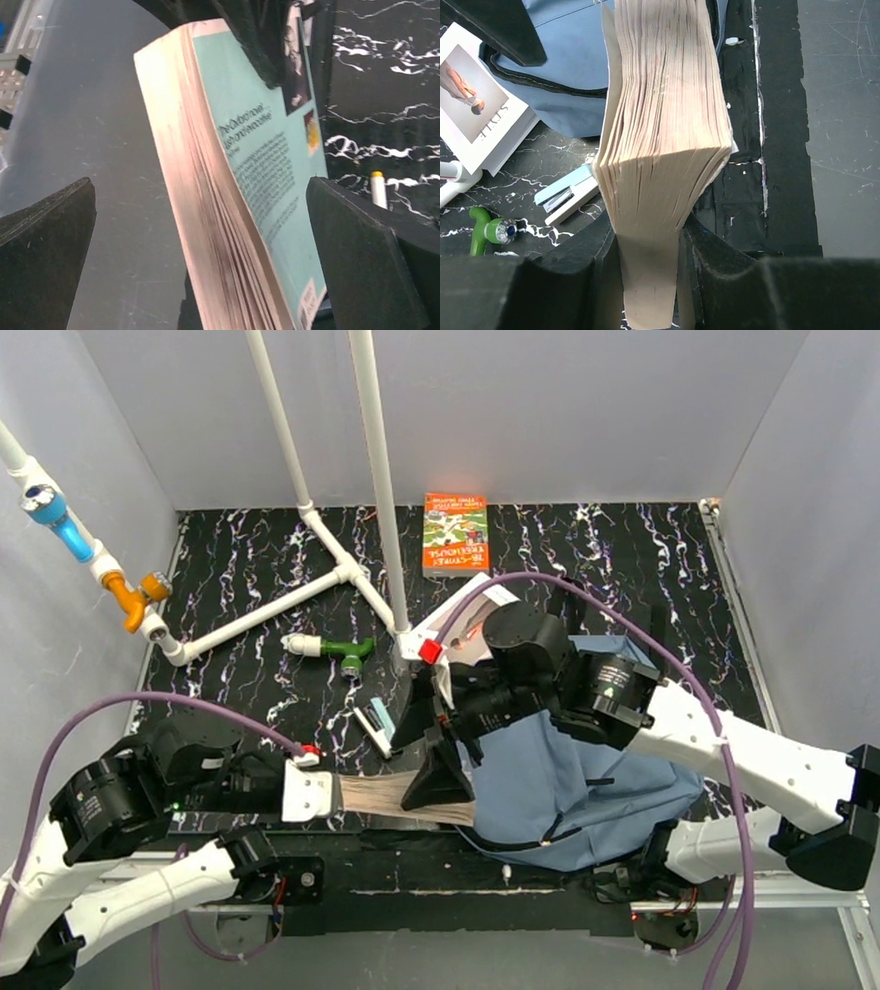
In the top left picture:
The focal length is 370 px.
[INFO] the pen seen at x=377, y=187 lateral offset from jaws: 19.3 centimetres right.
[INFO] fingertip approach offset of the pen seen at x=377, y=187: 12.9 centimetres.
